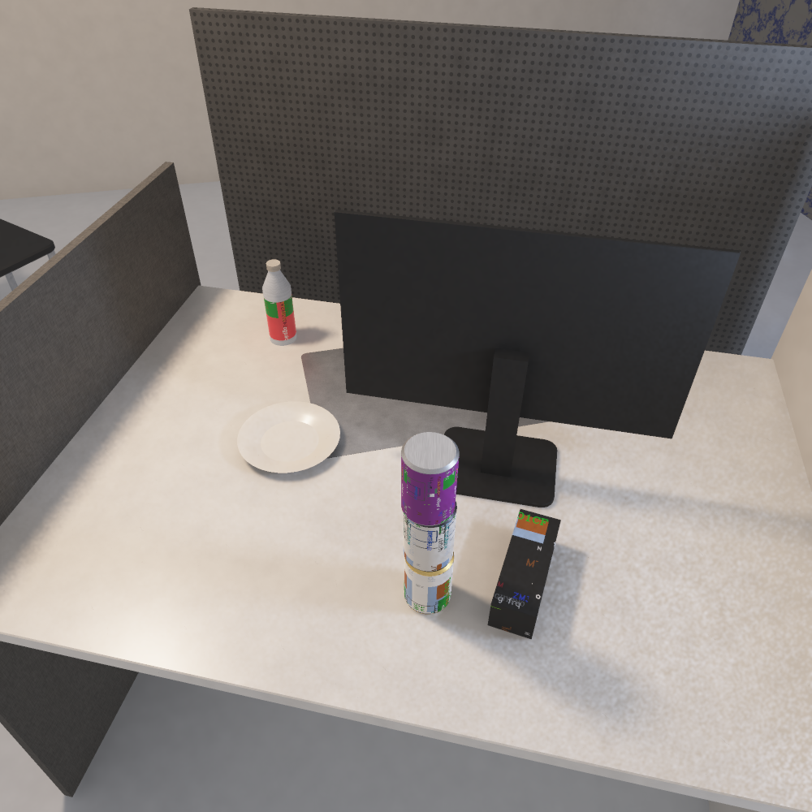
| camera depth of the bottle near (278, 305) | 59.4 inches. |
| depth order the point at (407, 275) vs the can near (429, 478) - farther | The point at (407, 275). |
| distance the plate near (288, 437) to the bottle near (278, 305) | 12.8 inches. |
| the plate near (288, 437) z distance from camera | 53.3 inches. |
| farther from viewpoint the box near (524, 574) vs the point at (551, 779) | The point at (551, 779). |
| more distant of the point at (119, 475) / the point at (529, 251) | The point at (119, 475). |
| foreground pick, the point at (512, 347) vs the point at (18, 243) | The point at (512, 347). |
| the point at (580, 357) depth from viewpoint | 43.2 inches. |
